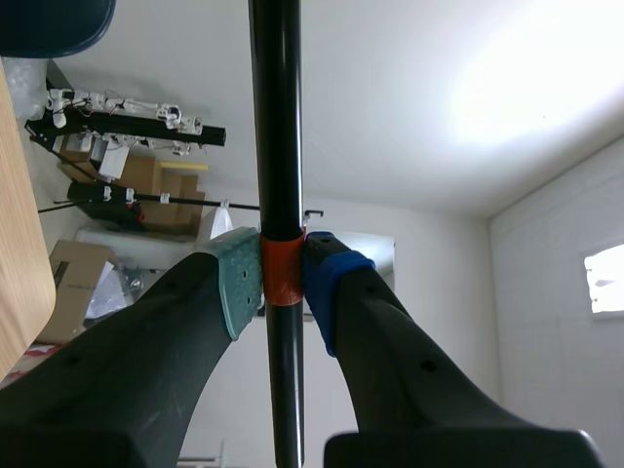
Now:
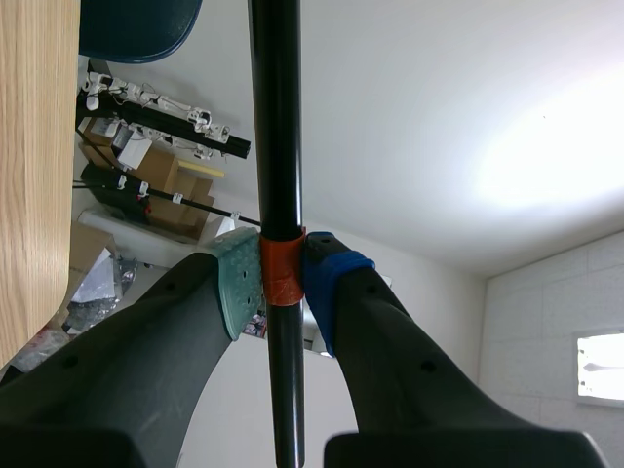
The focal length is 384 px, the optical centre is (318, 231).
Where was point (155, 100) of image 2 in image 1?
[121, 105]
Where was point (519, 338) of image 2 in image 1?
[528, 270]
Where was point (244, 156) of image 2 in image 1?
[221, 143]
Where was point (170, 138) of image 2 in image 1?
[145, 141]
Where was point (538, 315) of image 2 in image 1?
[543, 244]
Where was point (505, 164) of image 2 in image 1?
[482, 99]
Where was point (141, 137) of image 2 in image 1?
[118, 146]
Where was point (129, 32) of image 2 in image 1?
[49, 24]
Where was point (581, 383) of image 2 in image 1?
[594, 300]
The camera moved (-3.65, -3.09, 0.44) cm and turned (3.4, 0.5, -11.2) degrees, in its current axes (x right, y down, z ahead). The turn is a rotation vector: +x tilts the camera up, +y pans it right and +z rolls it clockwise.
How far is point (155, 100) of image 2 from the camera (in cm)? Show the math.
In image 1: (121, 105)
Lens distortion: small
Corrected for the turn = (121, 105) rotated by (-3.4, -0.5, 11.2) degrees = (146, 94)
Disparity in x = 146 - 155 = -9 px, too small to triangulate
Depth ~ 159.6 cm
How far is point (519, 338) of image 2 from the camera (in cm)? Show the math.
In image 1: (528, 270)
Lens distortion: small
Corrected for the turn = (528, 270) rotated by (-3.4, -0.5, 11.2) degrees = (512, 333)
Disparity in x = 512 - 519 = -7 px, too small to triangulate
Depth ~ 222.1 cm
